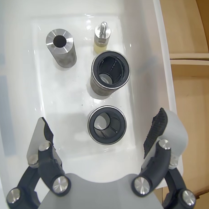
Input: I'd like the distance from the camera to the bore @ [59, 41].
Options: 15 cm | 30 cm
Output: 15 cm
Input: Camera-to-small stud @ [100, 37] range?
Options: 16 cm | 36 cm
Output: 16 cm
